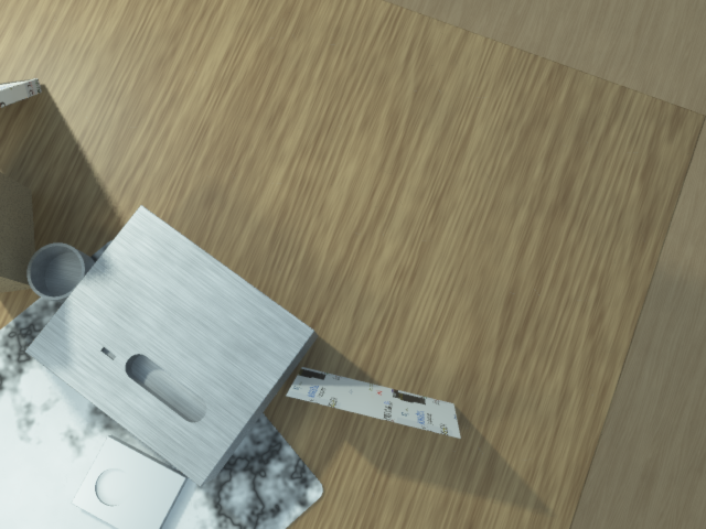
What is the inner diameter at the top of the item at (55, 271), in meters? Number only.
0.05
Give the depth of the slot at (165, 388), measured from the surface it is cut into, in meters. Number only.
0.02
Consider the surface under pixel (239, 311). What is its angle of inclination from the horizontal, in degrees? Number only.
0
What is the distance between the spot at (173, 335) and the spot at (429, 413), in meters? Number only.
0.23
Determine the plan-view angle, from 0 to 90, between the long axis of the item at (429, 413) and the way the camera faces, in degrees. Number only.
73
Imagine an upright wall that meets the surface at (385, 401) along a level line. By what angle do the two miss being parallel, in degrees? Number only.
17
